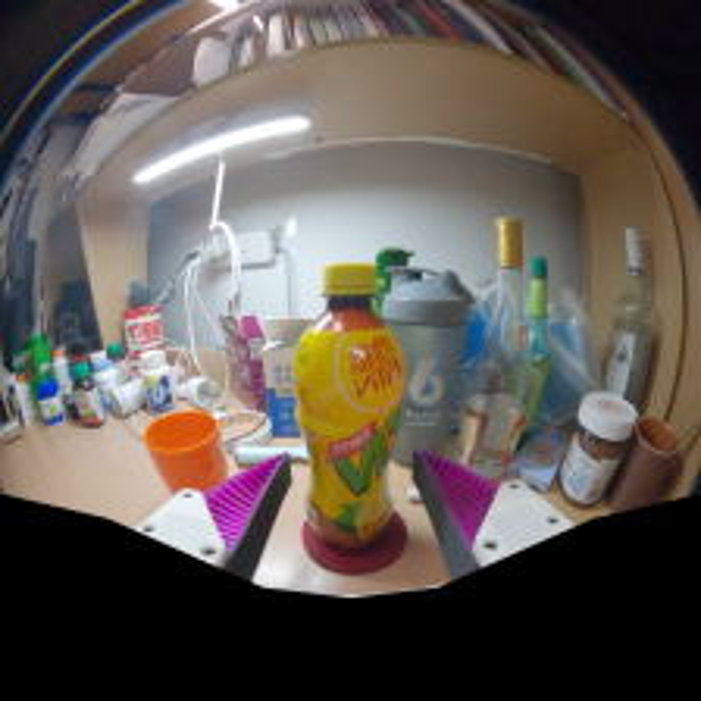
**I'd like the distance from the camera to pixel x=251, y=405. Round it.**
Roughly 43 cm.

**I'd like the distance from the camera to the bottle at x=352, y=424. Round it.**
Roughly 12 cm.

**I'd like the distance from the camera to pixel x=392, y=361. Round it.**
Roughly 13 cm.

